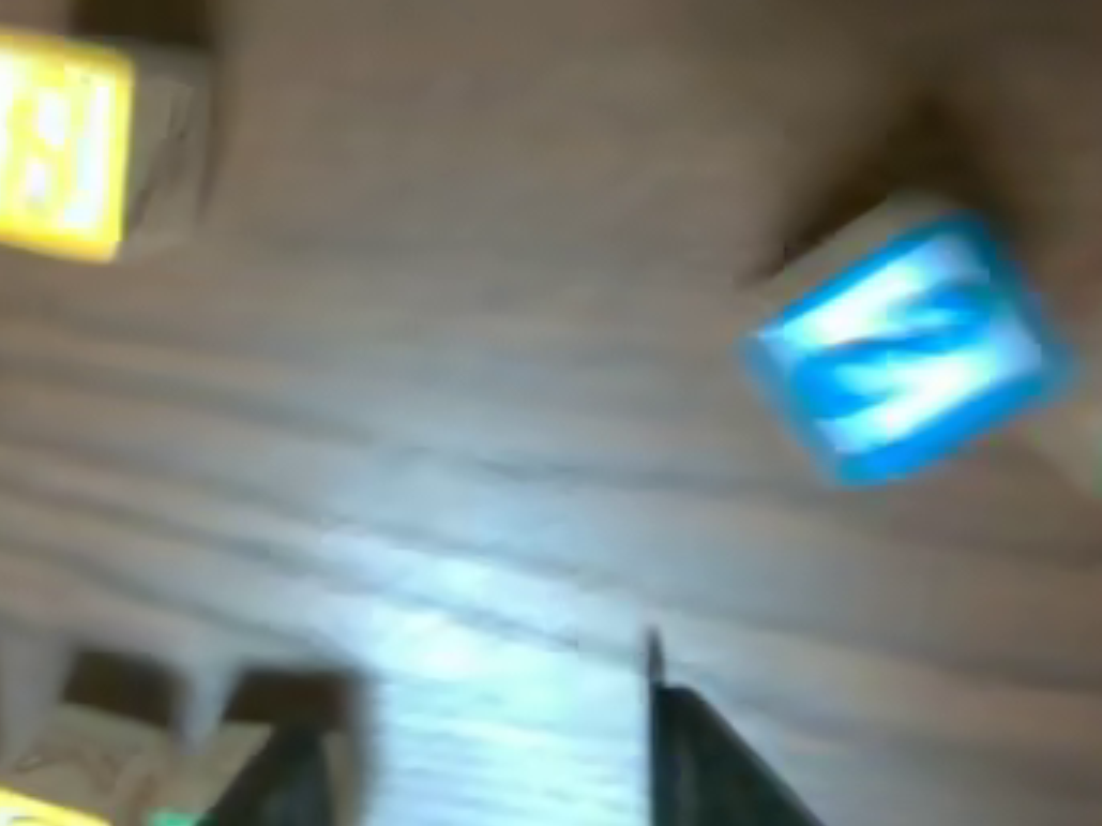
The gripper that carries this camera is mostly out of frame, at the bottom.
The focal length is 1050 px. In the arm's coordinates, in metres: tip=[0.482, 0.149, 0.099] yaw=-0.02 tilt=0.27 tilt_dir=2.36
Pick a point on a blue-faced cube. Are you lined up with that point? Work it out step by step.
Blue-faced cube: pixel (907, 355)
Going straight down, the gripper lands at: (577, 462)
Gap right in the image ≈ 0.048 m
Gap up in the image ≈ 0.029 m
Image right, in the arm's axes = (cos(yaw), sin(yaw)) = (cos(-0.02), sin(-0.02)) = (1.000, -0.020)
Image up, in the arm's axes = (-sin(yaw), cos(yaw)) = (0.020, 1.000)
Move = gap right * image right + gap up * image up = 0.048 * (1.000, -0.020) + 0.029 * (0.020, 1.000) = (0.049, 0.028) m
New position = tip + move = (0.482, 0.149) + (0.049, 0.028) = (0.531, 0.177) m
Length of the move = sqrt(0.049^2 + 0.028^2) = 0.056 m
Lined up (within 0.02 m)? 0.056 >= 0.02, so no
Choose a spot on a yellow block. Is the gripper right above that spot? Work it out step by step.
Yellow block: pixel (43, 88)
Going straight down, the gripper lands at: (577, 462)
Gap right in the image ≈ -0.078 m
Gap up in the image ≈ 0.065 m
Image right, in the arm's axes = (cos(yaw), sin(yaw)) = (cos(-0.02), sin(-0.02)) = (1.000, -0.020)
Image up, in the arm's axes = (-sin(yaw), cos(yaw)) = (0.020, 1.000)
Move = gap right * image right + gap up * image up = -0.078 * (1.000, -0.020) + 0.065 * (0.020, 1.000) = (-0.077, 0.067) m
New position = tip + move = (0.482, 0.149) + (-0.077, 0.067) = (0.405, 0.216) m
Length of the move = sqrt((-0.077)^2 + 0.067^2) = 0.102 m
Lined up (within 0.02 m)? 0.102 >= 0.02, so no
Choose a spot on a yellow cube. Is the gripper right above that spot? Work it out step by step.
Yellow cube: pixel (59, 811)
Going straight down, the gripper lands at: (577, 462)
Gap right in the image ≈ -0.097 m
Gap up in the image ≈ -0.071 m
Image right, in the arm's axes = (cos(yaw), sin(yaw)) = (cos(-0.02), sin(-0.02)) = (1.000, -0.020)
Image up, in the arm's axes = (-sin(yaw), cos(yaw)) = (0.020, 1.000)
Move = gap right * image right + gap up * image up = -0.097 * (1.000, -0.020) + (-0.071) * (0.020, 1.000) = (-0.098, -0.069) m
New position = tip + move = (0.482, 0.149) + (-0.098, -0.069) = (0.384, 0.080) m
Length of the move = sqrt((-0.098)^2 + (-0.069)^2) = 0.120 m
Lined up (within 0.02 m)? 0.120 >= 0.02, so no
